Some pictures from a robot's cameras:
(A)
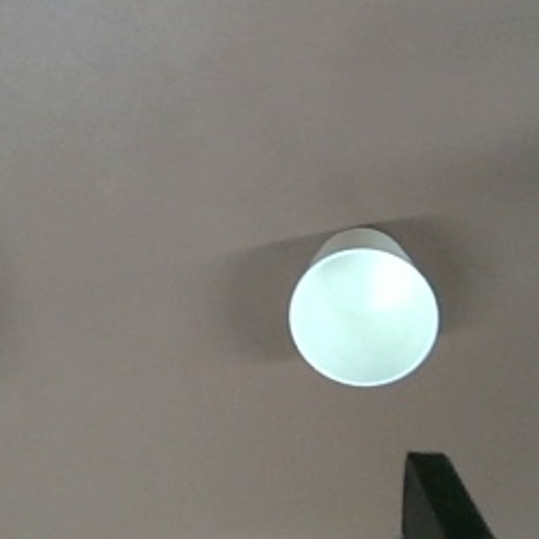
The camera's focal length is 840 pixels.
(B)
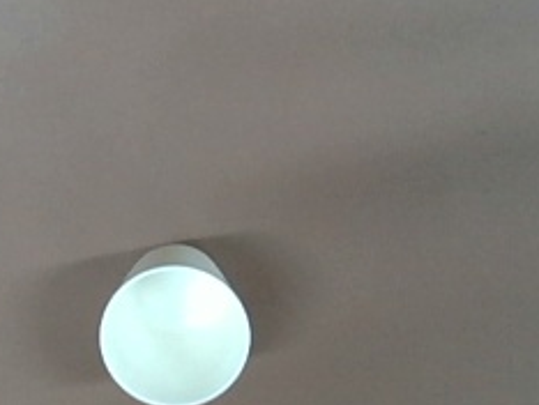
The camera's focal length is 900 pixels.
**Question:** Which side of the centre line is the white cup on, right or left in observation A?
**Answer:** right

